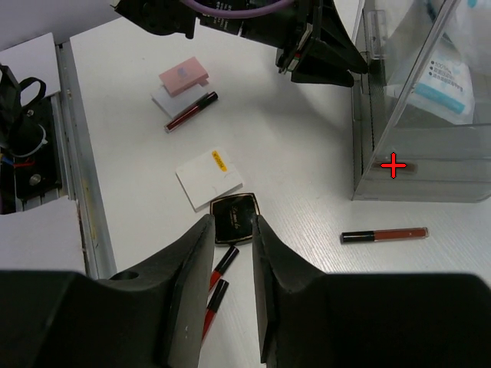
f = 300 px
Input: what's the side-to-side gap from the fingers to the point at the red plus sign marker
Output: Right 163 millimeters
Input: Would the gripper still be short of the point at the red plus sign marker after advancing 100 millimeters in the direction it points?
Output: Yes
